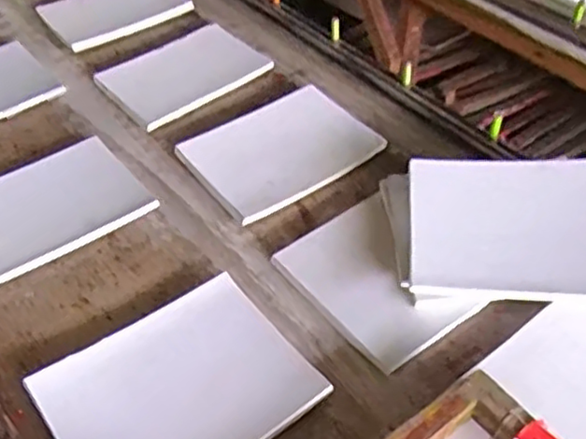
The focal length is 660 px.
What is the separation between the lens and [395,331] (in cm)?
78.4

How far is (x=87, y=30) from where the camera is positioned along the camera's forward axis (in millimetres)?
1241

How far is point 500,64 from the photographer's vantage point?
5.658ft

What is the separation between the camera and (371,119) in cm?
110.3

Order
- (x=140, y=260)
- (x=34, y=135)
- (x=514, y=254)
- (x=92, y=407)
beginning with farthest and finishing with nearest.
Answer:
(x=34, y=135) → (x=140, y=260) → (x=514, y=254) → (x=92, y=407)

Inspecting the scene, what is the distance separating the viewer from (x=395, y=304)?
2.630 ft

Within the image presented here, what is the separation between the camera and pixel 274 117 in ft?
3.523

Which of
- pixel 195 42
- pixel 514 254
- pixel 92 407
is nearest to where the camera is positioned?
pixel 92 407

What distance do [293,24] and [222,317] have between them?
623 millimetres

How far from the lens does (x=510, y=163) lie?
0.852 metres

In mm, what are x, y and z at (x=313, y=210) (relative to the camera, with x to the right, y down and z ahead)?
(29, -13, 939)

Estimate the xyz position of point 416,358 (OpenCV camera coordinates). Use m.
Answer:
(0.142, 0.160, 0.765)

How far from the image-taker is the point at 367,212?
90.3 centimetres

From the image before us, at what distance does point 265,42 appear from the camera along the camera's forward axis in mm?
1219

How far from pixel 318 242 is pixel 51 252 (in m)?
0.357

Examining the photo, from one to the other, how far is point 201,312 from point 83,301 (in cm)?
16.7

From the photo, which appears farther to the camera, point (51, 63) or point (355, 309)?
point (51, 63)

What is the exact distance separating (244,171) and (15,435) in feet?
1.528

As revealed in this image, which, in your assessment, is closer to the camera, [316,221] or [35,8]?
[316,221]

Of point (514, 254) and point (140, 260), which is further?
point (140, 260)

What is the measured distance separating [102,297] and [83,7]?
2.376 ft

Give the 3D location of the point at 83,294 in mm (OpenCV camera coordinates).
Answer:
(-269, 97, 850)

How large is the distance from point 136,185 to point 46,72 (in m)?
0.346
